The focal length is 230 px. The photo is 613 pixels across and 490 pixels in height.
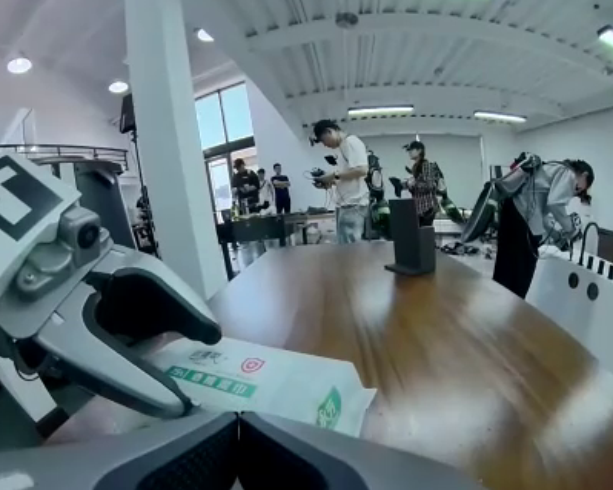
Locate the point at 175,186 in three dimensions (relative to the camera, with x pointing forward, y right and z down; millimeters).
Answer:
(948, -566, -289)

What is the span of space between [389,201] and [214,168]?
6173mm

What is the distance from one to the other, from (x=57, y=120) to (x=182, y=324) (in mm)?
7509

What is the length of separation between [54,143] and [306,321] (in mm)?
7301

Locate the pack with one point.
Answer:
(275,381)

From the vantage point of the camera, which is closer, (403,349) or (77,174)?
(403,349)

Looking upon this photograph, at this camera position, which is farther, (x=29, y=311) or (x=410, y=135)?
(x=410, y=135)

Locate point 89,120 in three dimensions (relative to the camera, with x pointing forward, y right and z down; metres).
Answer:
(4.495, -5.499, -3.903)

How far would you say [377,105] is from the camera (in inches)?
169.44

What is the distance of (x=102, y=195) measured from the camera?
2.887ft

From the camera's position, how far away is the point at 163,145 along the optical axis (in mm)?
919

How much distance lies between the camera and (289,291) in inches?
17.46

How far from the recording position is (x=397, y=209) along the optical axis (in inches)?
21.67

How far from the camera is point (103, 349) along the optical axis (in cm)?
7.9

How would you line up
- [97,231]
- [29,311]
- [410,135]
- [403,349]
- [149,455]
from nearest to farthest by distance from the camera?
[149,455]
[29,311]
[97,231]
[403,349]
[410,135]

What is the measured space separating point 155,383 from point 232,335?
0.667 ft

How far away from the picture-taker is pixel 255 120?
17.616 ft

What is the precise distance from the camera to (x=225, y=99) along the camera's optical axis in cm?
544.7
